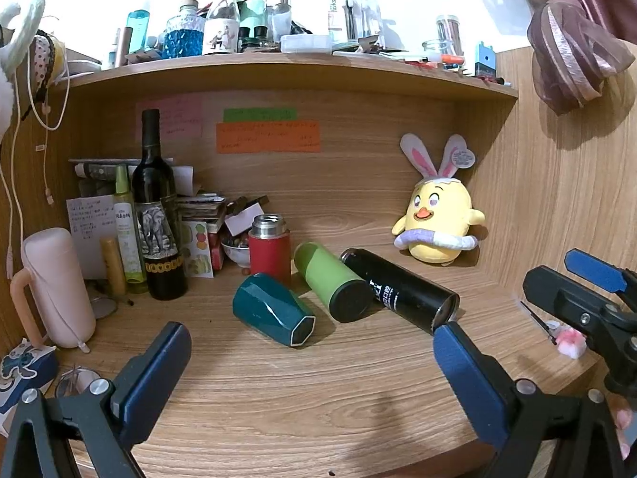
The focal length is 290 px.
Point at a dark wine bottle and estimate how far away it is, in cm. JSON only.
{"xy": [159, 219], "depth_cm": 38.3}
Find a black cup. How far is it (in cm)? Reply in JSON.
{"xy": [401, 291], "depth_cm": 38.1}
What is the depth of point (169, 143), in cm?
52.2
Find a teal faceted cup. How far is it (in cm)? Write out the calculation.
Pixel: (273, 310)
Edge pixels: (238, 287), (311, 335)
Size in the image = √((311 − 238)² + (335 − 287)²) = 87 px
True size ≈ 10.7 cm
Depth = focal length × true size ÷ size in the image = 290 × 10.7 ÷ 87 = 35.7 cm
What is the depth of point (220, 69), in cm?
33.3
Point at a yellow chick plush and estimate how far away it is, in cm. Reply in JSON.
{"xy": [439, 224], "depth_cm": 51.8}
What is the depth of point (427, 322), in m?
0.344
